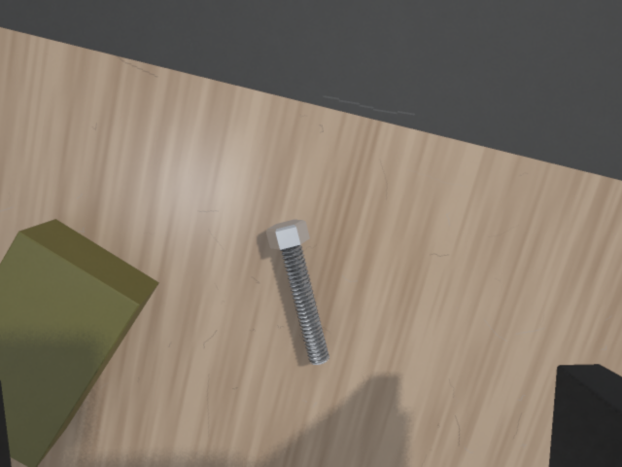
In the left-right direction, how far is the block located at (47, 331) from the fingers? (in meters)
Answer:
left by 0.056m
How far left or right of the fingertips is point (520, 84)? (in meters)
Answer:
right by 0.062m
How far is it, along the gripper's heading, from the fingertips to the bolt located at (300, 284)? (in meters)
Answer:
0.040m
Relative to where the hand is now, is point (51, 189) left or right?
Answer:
left
